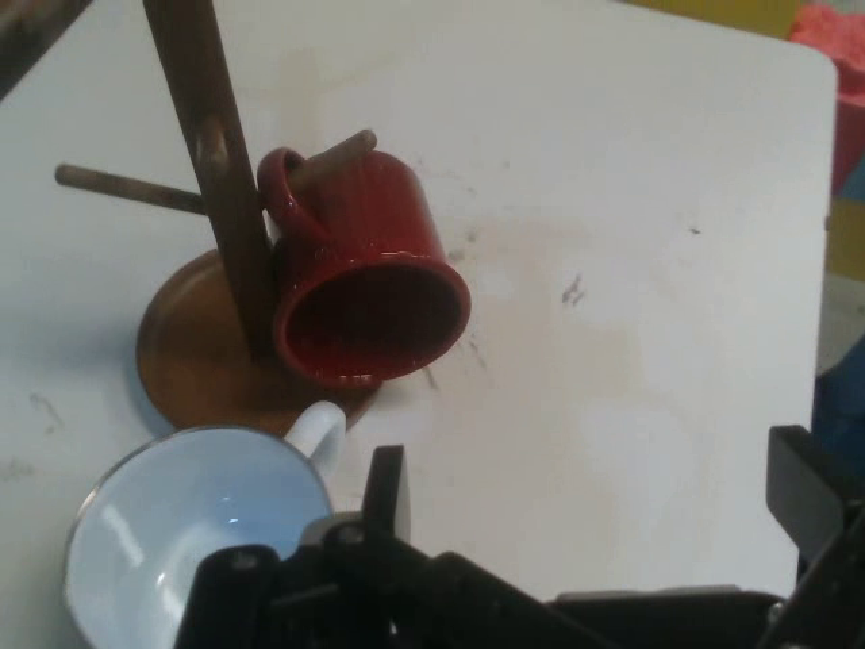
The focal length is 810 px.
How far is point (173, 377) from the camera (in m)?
0.47
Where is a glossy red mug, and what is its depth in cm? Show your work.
Location: (373, 303)
Endpoints: (355, 161), (378, 382)
Span in pixels = sqrt((378 - 355)^2 + (382 - 161)^2) = 222 px
True span: about 11.9 cm
Depth = focal length * true span / span in pixels = 810 * 11.9 / 222 = 43.4 cm
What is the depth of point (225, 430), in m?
0.35
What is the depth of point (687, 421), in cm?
48.1
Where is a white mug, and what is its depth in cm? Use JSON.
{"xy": [199, 492], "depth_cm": 38.9}
